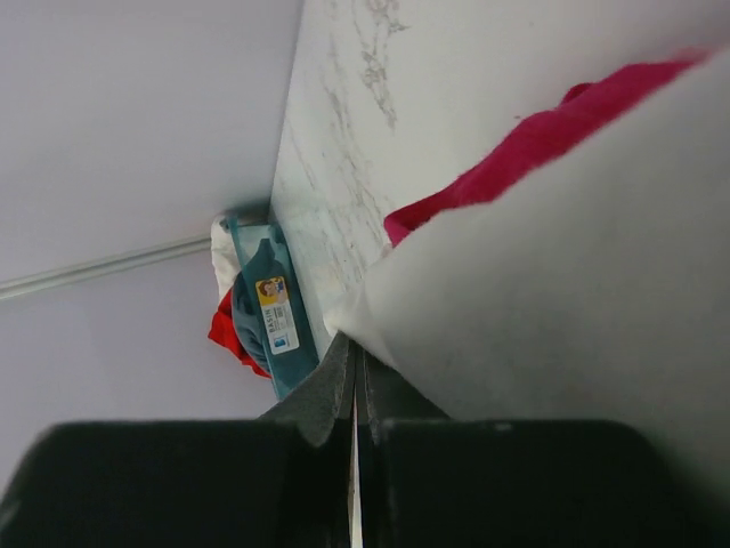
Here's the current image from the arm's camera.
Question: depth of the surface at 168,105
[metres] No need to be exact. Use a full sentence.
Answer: From the lens, the surface at 168,105 is about 0.41 meters away.

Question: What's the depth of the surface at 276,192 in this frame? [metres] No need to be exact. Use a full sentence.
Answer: The camera is separated from the surface at 276,192 by 0.72 meters.

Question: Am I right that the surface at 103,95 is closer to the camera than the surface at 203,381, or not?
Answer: yes

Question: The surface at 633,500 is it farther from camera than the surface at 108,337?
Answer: no

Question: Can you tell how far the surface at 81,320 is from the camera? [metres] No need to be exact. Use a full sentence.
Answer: The z-distance from the camera to the surface at 81,320 is 0.89 meters.

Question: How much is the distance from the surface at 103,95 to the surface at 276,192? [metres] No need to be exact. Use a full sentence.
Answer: Between the surface at 103,95 and the surface at 276,192, the distance is 0.36 meters.

